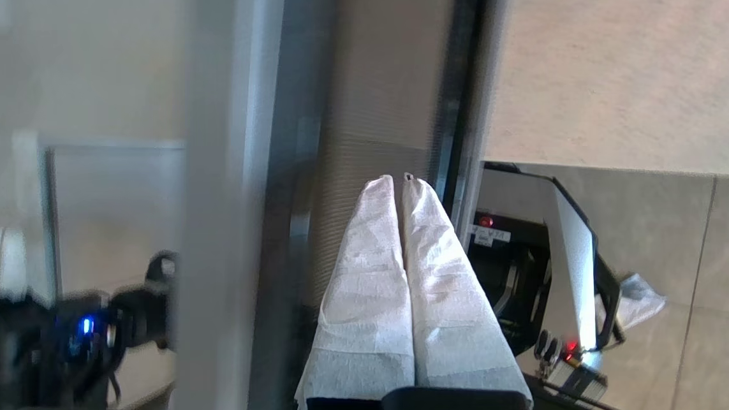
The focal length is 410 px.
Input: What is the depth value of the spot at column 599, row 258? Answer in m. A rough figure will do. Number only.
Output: 0.91
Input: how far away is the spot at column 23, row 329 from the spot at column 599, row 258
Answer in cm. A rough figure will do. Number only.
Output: 101
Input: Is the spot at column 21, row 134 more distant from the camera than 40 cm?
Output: yep
